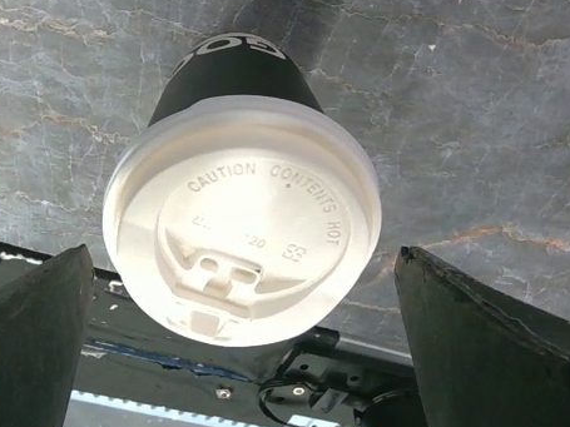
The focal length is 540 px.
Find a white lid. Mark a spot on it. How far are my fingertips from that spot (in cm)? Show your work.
Where the fingertips would meet: pixel (243, 258), depth: about 15.0 cm
White lid: pixel (242, 198), depth: about 15.1 cm
Ahead = object depth - fingertip depth = 15.1 - 15.0 = 0.1 cm
Right of the fingertips: about 0.0 cm
Down from the fingertips: about -1.6 cm
Total distance = sqrt(ahead^2 + right^2 + down^2) = sqrt(0.1^2 + 0.0^2 + (-1.6)^2) = 1.6 cm
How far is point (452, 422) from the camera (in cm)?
10.9
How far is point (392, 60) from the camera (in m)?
0.258
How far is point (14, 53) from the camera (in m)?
0.249
